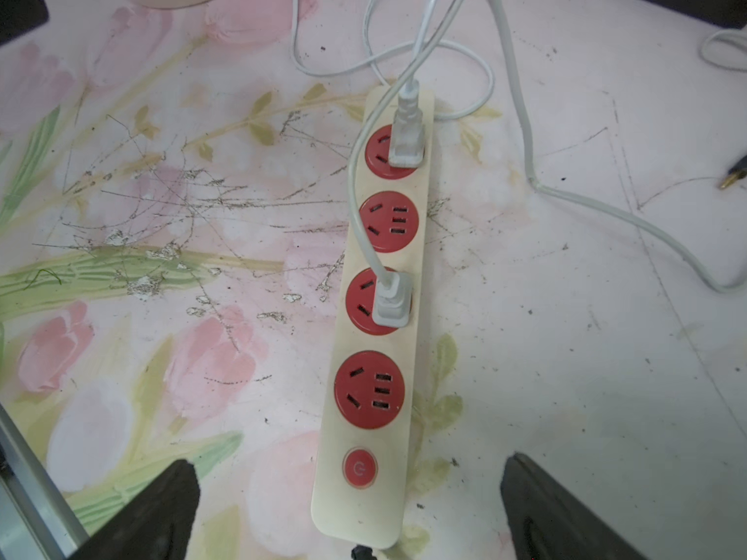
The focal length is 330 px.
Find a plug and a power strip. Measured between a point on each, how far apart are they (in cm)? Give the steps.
Plug: at (394, 291), depth ≈ 15.9 cm
Power strip: at (358, 495), depth ≈ 16.2 cm
Gap in the image plane ≈ 9.5 cm
Depth gap = 16.2 - 15.9 = 0.3 cm
Straight-line distance = sqrt(gap in the image plane^2 + depth gap^2) = sqrt(9.5^2 + 0.3^2) = 9.5 cm
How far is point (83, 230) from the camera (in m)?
0.272
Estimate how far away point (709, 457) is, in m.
0.167
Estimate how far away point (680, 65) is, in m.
0.223
